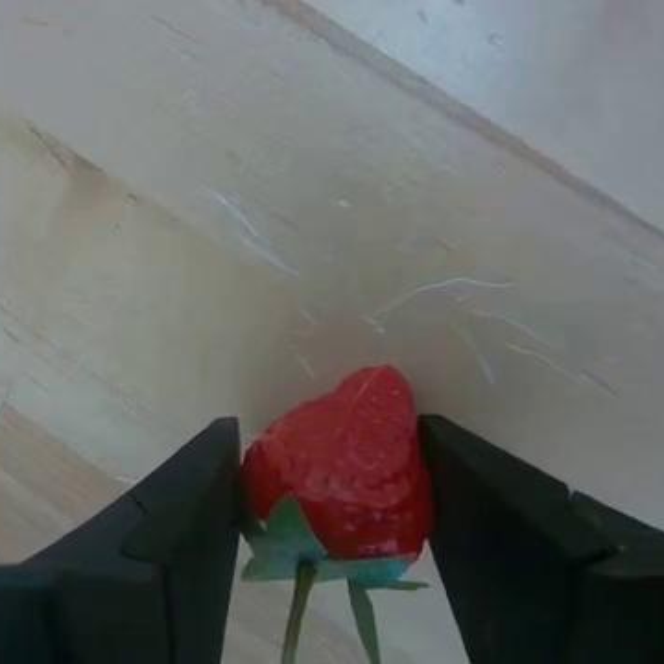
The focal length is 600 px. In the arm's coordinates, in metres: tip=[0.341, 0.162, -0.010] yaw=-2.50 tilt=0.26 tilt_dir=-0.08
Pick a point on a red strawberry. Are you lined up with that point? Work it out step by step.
Red strawberry: pixel (338, 462)
Spot straight below the gripper: (329, 436)
Gap right in the image: about 0.002 m
Gap up in the image: about 0.003 m
Image right, in the arm's axes = (cos(yaw), sin(yaw)) = (cos(-2.50), sin(-2.50)) = (-0.801, -0.598)
Image up, in the arm's axes = (-sin(yaw), cos(yaw)) = (0.598, -0.801)
Move = gap right * image right + gap up * image up = 0.002 * (-0.801, -0.598) + 0.003 * (0.598, -0.801) = (0.000, -0.004) m
New position = tip + move = (0.341, 0.162) + (0.000, -0.004) = (0.341, 0.158) m
Length of the move = sqrt(0.000^2 + (-0.004)^2) = 0.004 m
Lined up (within 0.02 m)? 0.004 < 0.02, so yes
